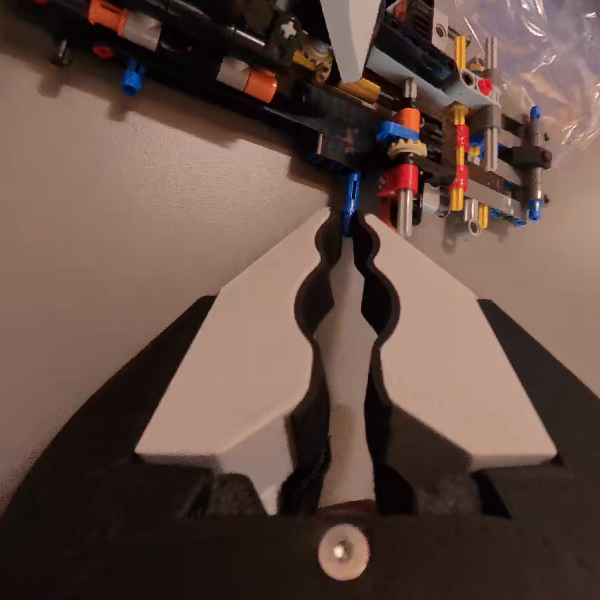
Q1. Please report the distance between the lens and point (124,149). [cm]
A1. 12.5

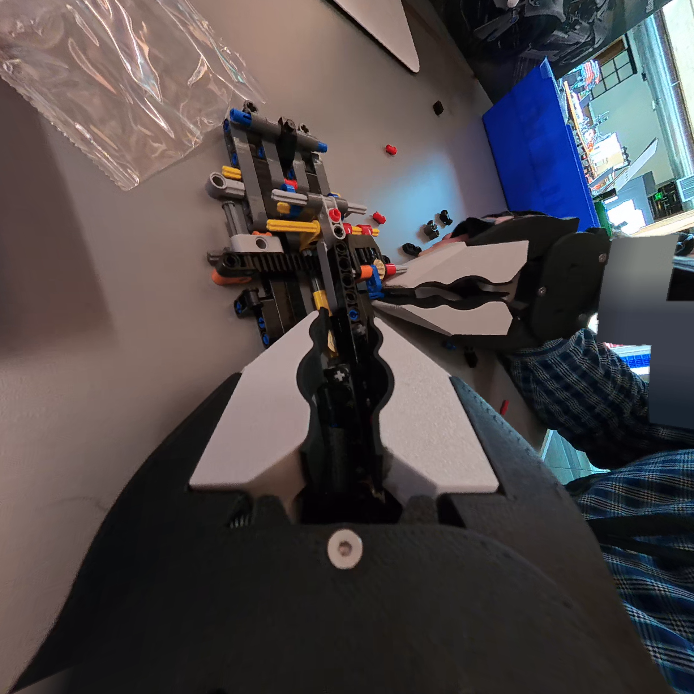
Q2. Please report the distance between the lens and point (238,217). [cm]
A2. 13.6

